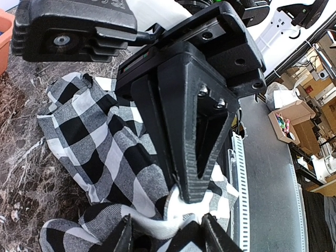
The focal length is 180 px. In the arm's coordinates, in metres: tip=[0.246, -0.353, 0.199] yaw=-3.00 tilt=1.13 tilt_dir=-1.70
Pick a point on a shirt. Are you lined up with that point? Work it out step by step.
Shirt: pixel (89, 136)
Spot straight below the gripper: (167, 222)
Error right in the image ≈ -0.050 m
Error up in the image ≈ 0.127 m
Image right, in the arm's axes = (cos(yaw), sin(yaw)) = (cos(-3.00), sin(-3.00)) = (-0.990, -0.141)
Image up, in the arm's axes = (-sin(yaw), cos(yaw)) = (0.141, -0.990)
Move = error right × image right + error up × image up = -0.050 × (-0.990, -0.141) + 0.127 × (0.141, -0.990) = (0.067, -0.119) m
Goal = tip + move = (0.246, -0.353) + (0.067, -0.119) = (0.313, -0.472) m
Length of the move = √(0.067² + (-0.119)²) = 0.137 m
Lined up (within 0.02 m)? 0.137 ≥ 0.02, so no
